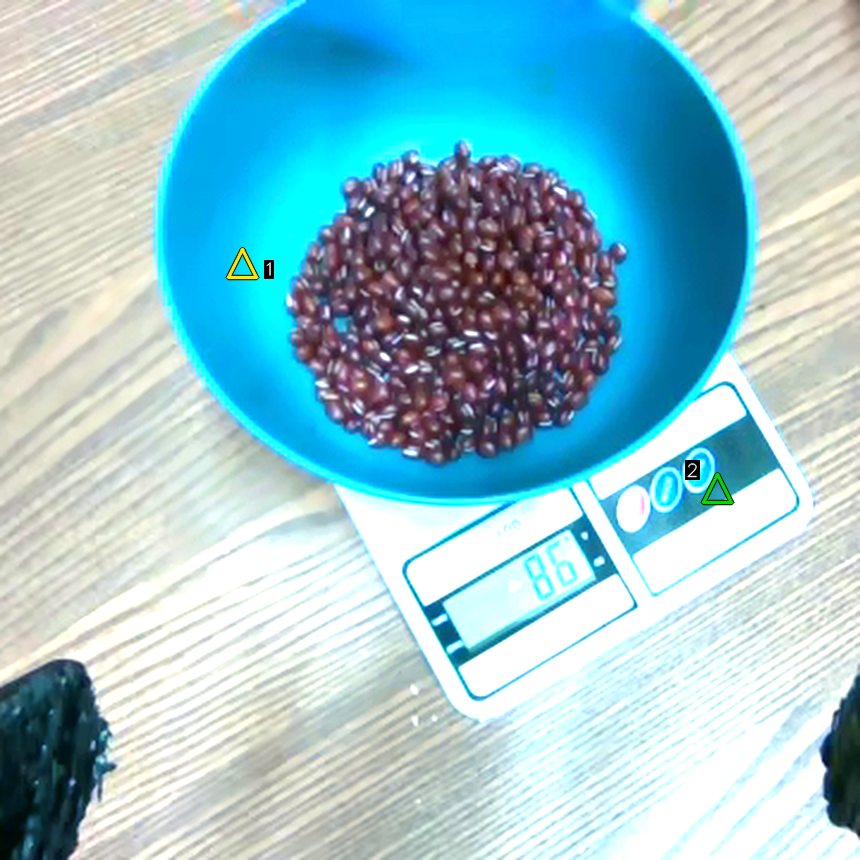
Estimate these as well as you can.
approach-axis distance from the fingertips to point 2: 178 millimetres
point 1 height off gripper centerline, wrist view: 10 millimetres up
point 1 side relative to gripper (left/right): left
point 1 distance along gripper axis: 183 millimetres
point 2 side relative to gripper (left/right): right
